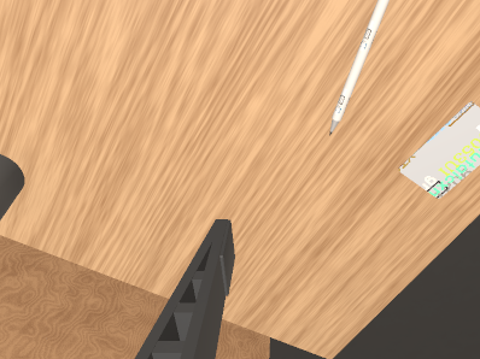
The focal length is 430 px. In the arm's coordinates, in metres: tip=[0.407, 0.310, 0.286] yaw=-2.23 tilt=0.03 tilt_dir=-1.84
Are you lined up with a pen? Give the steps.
Pen: at (366, 43)
Where the gripper would land: (324, 32)
Gap right in the image: about 0.031 m
Gap up in the image: about -0.007 m
Image right, in the arm's axes = (cos(yaw), sin(yaw)) = (cos(-2.23), sin(-2.23)) = (-0.612, -0.790)
Image up, in the arm's axes = (-sin(yaw), cos(yaw)) = (0.790, -0.612)
Move = gap right * image right + gap up * image up = 0.031 * (-0.612, -0.790) + (-0.007) * (0.790, -0.612) = (-0.025, -0.020) m
New position = tip + move = (0.407, 0.310) + (-0.025, -0.020) = (0.382, 0.290) m
Length of the move = sqrt((-0.025)^2 + (-0.020)^2) = 0.032 m
Lined up (within 0.02 m)? 0.032 >= 0.02, so no
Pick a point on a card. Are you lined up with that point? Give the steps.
Card: at (455, 151)
Where the gripper would land: (324, 32)
Gap right in the image: about 0.115 m
Gap up in the image: about -0.107 m
Image right, in the arm's axes = (cos(yaw), sin(yaw)) = (cos(-2.23), sin(-2.23)) = (-0.612, -0.790)
Image up, in the arm's axes = (-sin(yaw), cos(yaw)) = (0.790, -0.612)
Move = gap right * image right + gap up * image up = 0.115 * (-0.612, -0.790) + (-0.107) * (0.790, -0.612) = (-0.155, -0.025) m
New position = tip + move = (0.407, 0.310) + (-0.155, -0.025) = (0.252, 0.285) m
Length of the move = sqrt((-0.155)^2 + (-0.025)^2) = 0.157 m
Lined up (within 0.02 m)? 0.157 >= 0.02, so no
